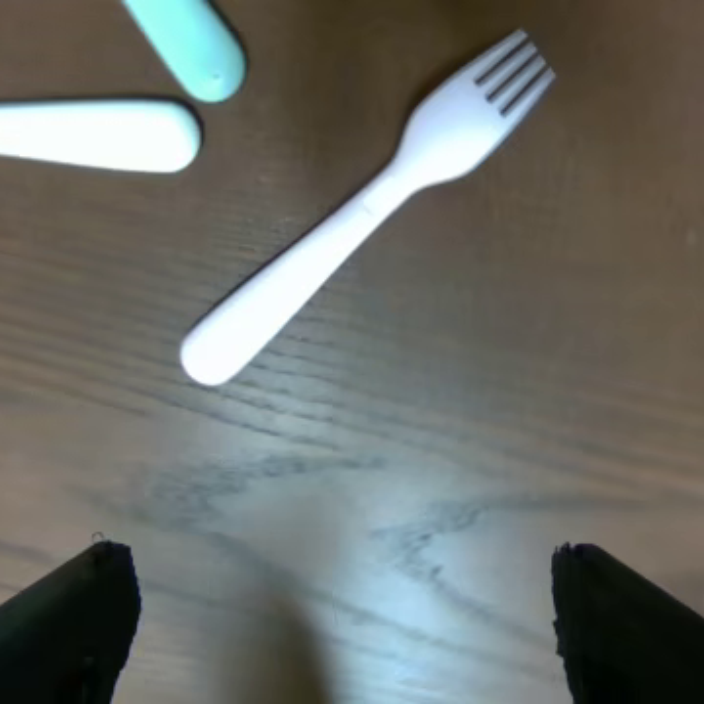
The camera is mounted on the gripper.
(1) In the gripper's own frame, what is the left/right and up/down move toward the fork located at x=464, y=118?
A. 4.1cm left, 5.1cm up
B. 4.1cm left, 5.1cm down
C. 4.1cm right, 5.1cm down
D. 4.1cm right, 5.1cm up
Solution: D
(2) The fork located at x=464, y=118: how far in front of the fingers, along the direction the hand points?
A. 14.2cm
B. 30.1cm
Solution: A
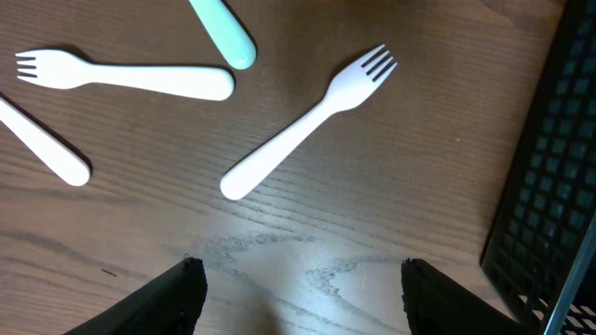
(3) In the gripper's own frame, what is the left/right and up/down move toward the fork located at x=357, y=82?
A. 4.0cm left, 3.4cm down
B. 4.0cm right, 3.4cm down
C. 4.0cm right, 3.4cm up
D. 4.0cm left, 3.4cm up
Solution: C
(4) The fork located at x=357, y=82: how far in front of the fingers, along the direction the hand points?
A. 14.3cm
B. 25.3cm
Solution: A
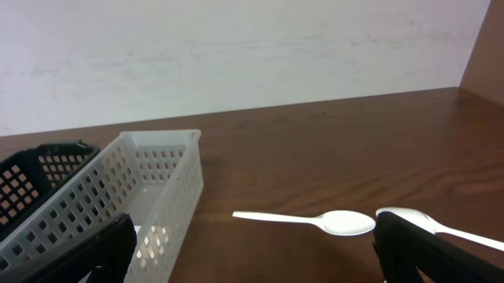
(5) The black basket located at x=39, y=169: how far in front of the fingers, along the direction the hand points?
A. 23.3cm
B. 13.7cm
Solution: A
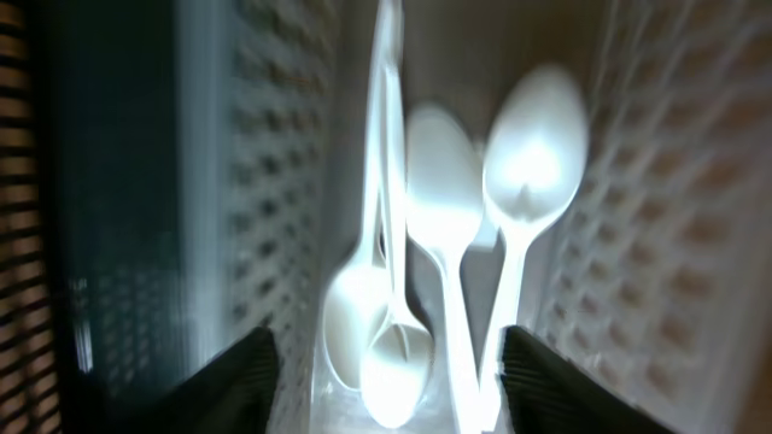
(6) The white spoon located at x=539, y=136: how far in front of the fingers, along the direction the hand points?
A. 14.6cm
B. 8.6cm
Solution: B
